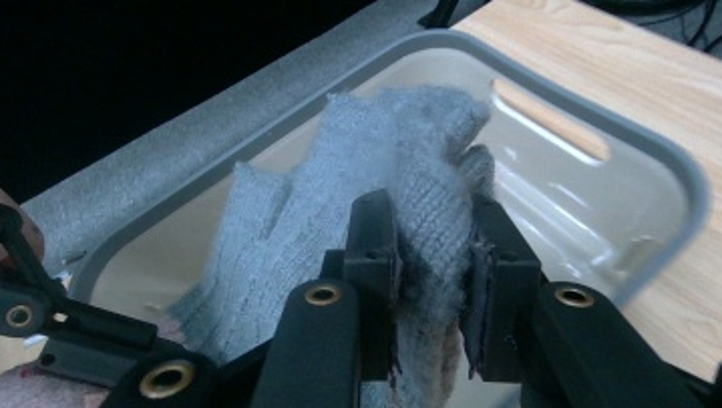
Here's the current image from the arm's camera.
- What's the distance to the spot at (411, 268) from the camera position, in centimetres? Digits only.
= 9.1
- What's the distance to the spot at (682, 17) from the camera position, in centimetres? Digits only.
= 118.9
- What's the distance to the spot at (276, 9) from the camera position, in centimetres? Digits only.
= 125.2
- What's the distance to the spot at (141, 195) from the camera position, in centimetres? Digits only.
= 122.7
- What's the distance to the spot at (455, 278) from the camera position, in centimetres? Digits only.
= 8.7
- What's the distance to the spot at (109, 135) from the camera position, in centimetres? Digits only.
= 122.0
